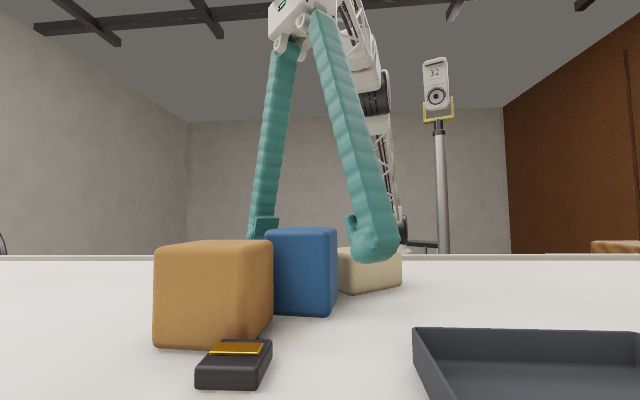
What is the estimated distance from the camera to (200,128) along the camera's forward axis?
677.5 centimetres

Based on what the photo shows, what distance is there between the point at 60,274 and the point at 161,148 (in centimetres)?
607.4

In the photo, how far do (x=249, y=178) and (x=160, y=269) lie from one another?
6562mm

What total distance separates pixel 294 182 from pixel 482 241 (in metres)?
4.449

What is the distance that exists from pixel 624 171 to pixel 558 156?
1136 mm

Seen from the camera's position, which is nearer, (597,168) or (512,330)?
(512,330)

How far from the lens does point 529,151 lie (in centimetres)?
528.6

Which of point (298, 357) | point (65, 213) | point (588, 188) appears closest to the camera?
point (298, 357)

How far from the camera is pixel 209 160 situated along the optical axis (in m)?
6.702

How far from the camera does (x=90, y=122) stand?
417.7 cm

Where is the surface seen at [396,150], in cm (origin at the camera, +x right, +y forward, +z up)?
(178.1, 629.7, 115.2)

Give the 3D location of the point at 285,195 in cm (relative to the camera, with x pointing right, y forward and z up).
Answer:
(-82.6, 647.4, 10.8)

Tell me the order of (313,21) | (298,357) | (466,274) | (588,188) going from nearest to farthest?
(298,357) < (313,21) < (466,274) < (588,188)

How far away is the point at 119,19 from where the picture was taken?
344.5 cm

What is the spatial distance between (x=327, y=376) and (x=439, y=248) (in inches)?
46.47

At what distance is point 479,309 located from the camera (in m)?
0.326

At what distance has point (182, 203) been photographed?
6.504 meters

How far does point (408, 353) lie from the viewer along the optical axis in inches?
8.84

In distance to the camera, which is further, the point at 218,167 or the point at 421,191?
the point at 218,167

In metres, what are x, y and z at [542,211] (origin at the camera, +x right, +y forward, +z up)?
(4.090, 4.973, -0.211)

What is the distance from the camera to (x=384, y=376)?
0.193 m

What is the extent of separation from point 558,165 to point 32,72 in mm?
7816
